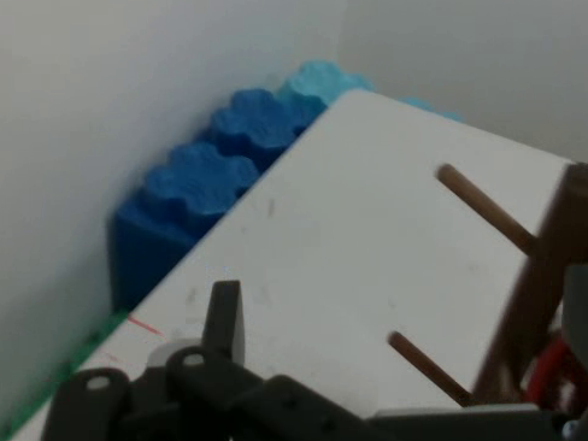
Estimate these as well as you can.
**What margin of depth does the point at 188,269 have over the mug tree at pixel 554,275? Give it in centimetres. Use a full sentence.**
From the viewpoint, the point at 188,269 is farther than the mug tree at pixel 554,275 by approximately 30.7 cm.

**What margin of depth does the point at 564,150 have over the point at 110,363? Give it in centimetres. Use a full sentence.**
From the viewpoint, the point at 564,150 is farther than the point at 110,363 by approximately 66.4 cm.

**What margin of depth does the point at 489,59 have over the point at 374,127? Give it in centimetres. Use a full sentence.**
From the viewpoint, the point at 489,59 is farther than the point at 374,127 by approximately 32.3 cm.

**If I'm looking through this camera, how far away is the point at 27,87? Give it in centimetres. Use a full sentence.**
Judging by eye, the point at 27,87 is 61.7 cm from the camera.

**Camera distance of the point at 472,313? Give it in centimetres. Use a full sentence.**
Along the camera's viewing axis, the point at 472,313 is 67.5 cm out.

